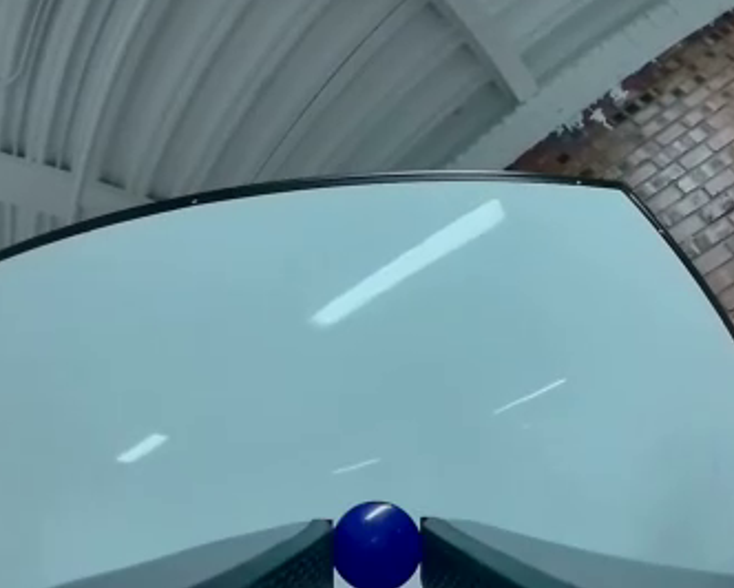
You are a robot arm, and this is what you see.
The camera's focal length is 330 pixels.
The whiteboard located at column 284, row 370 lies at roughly 8.0in from the camera.
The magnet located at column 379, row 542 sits 3.4in from the camera.
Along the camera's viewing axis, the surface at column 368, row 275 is 10.1in out.
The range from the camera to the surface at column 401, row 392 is 7.9in.
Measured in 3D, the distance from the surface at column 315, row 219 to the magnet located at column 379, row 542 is 10.0in.
